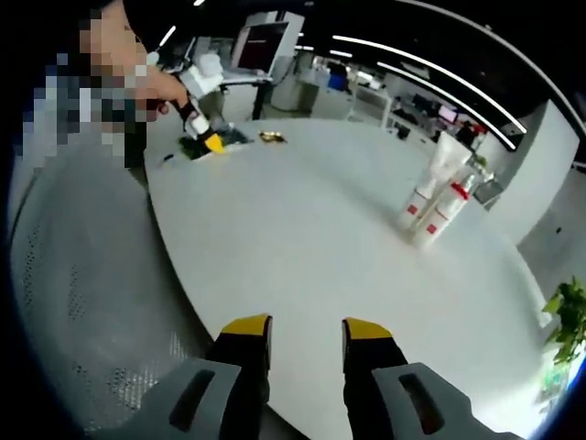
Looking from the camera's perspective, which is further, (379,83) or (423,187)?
(379,83)

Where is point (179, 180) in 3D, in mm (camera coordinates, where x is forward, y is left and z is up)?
(264, 209, 82)

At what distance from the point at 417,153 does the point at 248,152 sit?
87.0 centimetres

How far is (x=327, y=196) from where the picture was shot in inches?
12.89

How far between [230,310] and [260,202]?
0.530 feet

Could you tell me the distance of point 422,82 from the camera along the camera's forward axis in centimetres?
293.4

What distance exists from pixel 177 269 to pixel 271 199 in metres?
0.168

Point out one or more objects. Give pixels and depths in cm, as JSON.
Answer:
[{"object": "gold packet", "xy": [272, 137], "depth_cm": 44.5}]

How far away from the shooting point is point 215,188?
27.2 cm

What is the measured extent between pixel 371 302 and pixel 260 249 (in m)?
0.144

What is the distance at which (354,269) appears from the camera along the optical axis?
0.774ft

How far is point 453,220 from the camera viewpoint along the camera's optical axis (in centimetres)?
42.6

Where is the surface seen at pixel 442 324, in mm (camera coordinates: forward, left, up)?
(202, -197, -136)

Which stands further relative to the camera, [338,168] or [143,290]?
[338,168]

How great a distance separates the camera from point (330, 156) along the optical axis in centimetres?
45.0

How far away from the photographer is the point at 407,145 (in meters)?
0.897

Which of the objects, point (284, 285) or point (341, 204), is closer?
point (284, 285)

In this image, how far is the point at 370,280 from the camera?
0.752 ft
